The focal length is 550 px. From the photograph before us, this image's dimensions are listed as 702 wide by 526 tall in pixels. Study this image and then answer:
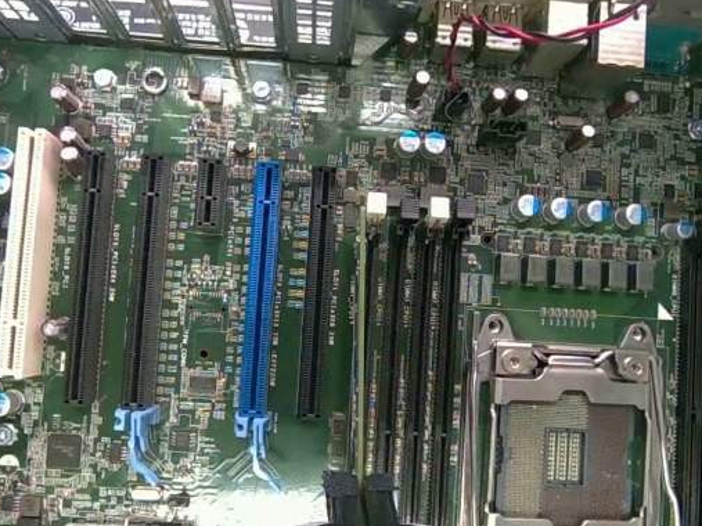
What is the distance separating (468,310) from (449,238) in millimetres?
28

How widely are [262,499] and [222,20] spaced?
0.17m

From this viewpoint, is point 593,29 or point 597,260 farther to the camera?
point 597,260

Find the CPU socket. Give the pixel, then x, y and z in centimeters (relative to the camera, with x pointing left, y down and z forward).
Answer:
[562, 432], at (-7.9, 6.3, 20.2)

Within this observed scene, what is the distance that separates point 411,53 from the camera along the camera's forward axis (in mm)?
213

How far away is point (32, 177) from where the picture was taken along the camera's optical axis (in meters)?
0.18

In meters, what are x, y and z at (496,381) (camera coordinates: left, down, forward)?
(-0.053, 0.043, 0.198)

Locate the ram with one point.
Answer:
(362, 337)

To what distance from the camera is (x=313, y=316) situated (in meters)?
0.20

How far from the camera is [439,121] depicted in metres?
0.21

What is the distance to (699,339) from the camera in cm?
21.1

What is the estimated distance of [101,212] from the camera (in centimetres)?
19.5

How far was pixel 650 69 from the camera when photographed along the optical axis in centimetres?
22.1

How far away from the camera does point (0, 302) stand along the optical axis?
19.2cm

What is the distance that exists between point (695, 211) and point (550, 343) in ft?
0.26

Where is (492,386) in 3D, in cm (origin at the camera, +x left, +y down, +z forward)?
(-5.2, 4.6, 20.0)

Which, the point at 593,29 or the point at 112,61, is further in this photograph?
the point at 112,61

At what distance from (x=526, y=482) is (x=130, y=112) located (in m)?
0.20
